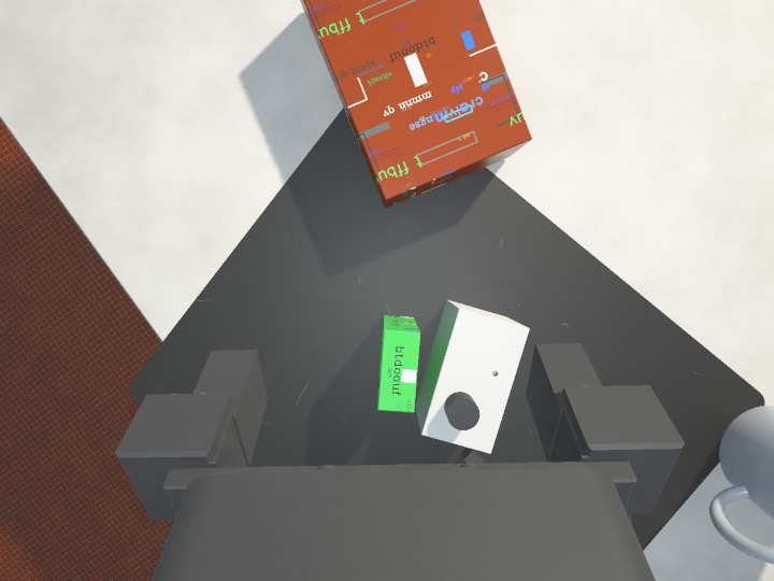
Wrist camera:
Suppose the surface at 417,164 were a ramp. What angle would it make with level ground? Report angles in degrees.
approx. 0°
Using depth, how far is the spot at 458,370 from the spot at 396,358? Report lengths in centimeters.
approx. 4.7 cm
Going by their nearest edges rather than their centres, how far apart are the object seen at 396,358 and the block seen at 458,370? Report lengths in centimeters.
approx. 1.1 cm
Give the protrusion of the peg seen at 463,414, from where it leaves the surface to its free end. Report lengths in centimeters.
approx. 1.6 cm
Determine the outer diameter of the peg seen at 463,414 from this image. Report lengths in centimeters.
approx. 2.2 cm
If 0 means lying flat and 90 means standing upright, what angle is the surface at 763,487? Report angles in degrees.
approx. 86°
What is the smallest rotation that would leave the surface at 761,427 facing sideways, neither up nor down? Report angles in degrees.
approx. 5°
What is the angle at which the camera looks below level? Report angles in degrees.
approx. 86°
